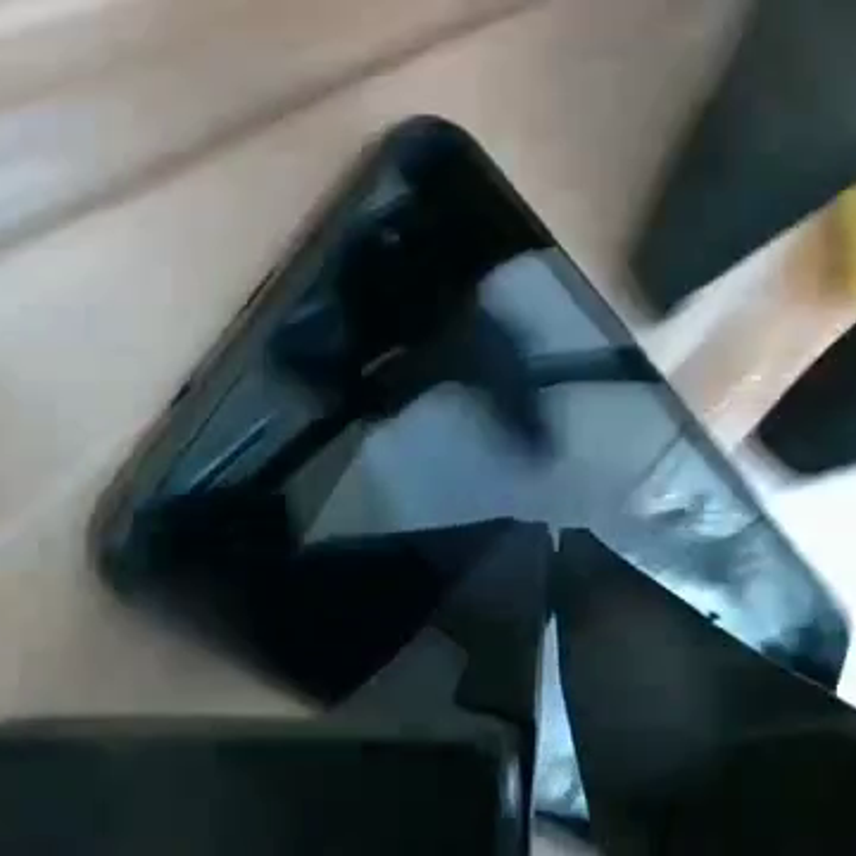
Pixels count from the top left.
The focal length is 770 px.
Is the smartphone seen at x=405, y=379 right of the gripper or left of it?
Left
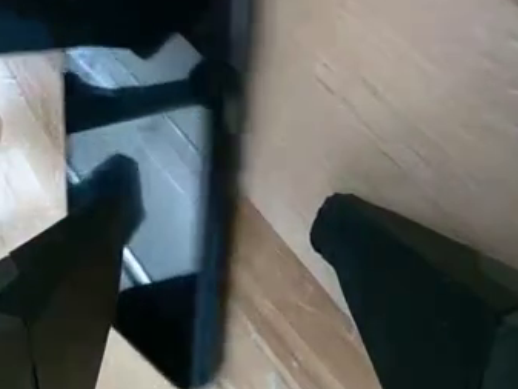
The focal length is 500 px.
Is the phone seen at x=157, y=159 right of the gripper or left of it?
Left
